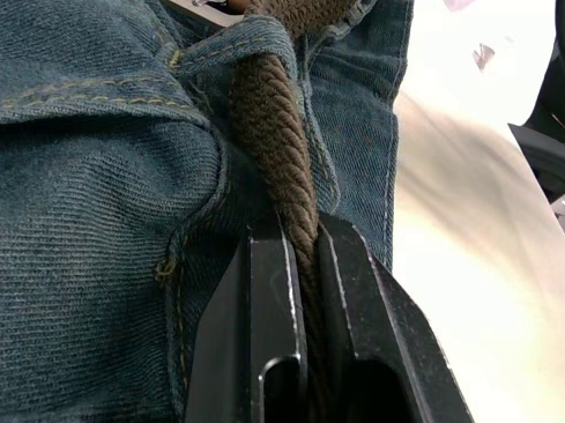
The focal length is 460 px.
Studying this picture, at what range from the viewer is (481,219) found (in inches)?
8.69

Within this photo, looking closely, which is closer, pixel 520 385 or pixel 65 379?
pixel 65 379

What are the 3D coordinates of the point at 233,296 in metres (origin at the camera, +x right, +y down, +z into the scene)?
(-0.007, 0.013, 0.067)

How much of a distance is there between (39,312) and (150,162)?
1.50 inches

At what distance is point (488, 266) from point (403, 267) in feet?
0.186

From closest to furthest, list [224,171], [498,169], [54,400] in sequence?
[54,400] < [224,171] < [498,169]

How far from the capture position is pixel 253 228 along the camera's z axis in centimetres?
8.1

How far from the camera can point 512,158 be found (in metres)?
0.299

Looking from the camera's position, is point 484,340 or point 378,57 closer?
point 484,340

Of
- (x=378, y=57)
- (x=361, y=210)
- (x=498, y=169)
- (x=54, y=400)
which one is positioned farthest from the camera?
(x=498, y=169)

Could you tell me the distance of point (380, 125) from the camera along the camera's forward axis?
0.193 m

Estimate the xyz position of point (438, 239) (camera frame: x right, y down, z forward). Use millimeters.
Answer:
(63, 11, 186)

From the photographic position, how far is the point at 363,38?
228mm

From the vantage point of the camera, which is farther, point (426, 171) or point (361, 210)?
point (426, 171)

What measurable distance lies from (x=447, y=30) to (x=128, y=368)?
445 mm

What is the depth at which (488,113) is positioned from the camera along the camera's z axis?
0.334 meters

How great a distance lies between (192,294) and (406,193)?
0.125 m

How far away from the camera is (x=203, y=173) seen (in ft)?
0.323

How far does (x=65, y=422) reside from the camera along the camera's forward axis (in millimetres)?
66

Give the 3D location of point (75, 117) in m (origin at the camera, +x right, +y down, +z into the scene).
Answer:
(-0.041, -0.019, 0.087)

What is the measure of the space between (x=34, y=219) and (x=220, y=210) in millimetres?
39

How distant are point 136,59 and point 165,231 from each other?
0.044m

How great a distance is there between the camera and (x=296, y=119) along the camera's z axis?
0.094 metres
